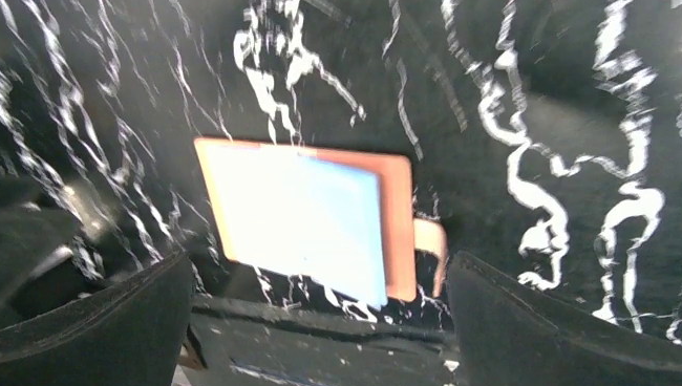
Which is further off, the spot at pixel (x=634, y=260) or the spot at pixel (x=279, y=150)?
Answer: The spot at pixel (x=279, y=150)
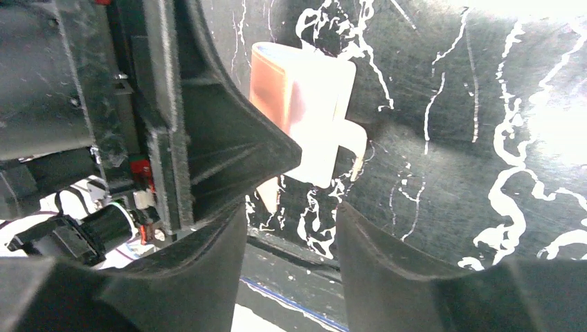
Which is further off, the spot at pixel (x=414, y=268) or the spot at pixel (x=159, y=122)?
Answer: The spot at pixel (x=159, y=122)
